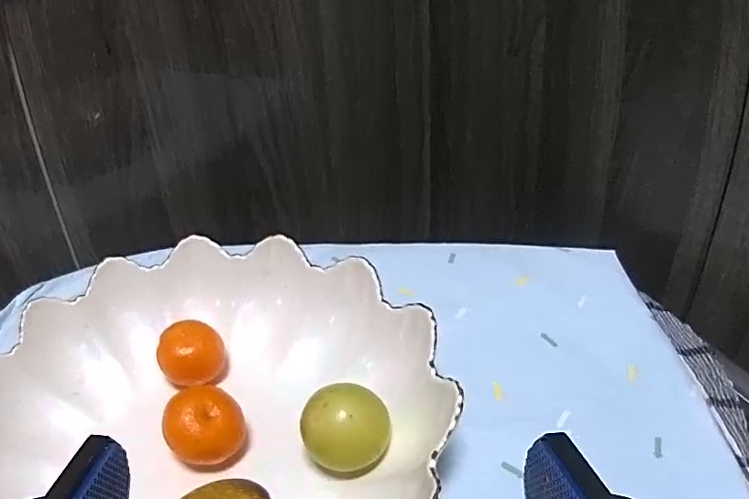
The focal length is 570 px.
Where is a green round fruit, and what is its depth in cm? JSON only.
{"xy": [346, 428], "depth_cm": 28.1}
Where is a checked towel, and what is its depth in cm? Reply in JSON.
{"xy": [708, 386], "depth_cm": 32.1}
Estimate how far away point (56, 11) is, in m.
0.411
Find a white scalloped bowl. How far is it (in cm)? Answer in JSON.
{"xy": [43, 368], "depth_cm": 33.6}
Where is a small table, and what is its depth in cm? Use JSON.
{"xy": [556, 350], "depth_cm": 36.9}
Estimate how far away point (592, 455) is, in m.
0.296
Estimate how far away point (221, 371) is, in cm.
35.9
